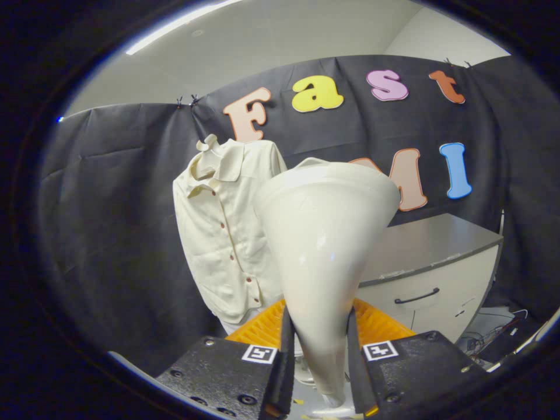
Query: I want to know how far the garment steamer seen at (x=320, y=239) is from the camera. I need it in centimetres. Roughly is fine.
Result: roughly 10 cm
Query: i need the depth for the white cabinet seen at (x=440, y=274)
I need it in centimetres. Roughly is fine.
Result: roughly 25 cm
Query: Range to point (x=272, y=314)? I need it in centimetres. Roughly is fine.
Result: roughly 11 cm
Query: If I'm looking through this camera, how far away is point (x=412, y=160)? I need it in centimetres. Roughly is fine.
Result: roughly 61 cm
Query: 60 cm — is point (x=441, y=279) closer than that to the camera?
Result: yes
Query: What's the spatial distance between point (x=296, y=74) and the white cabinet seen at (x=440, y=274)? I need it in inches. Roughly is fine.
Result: roughly 40 in
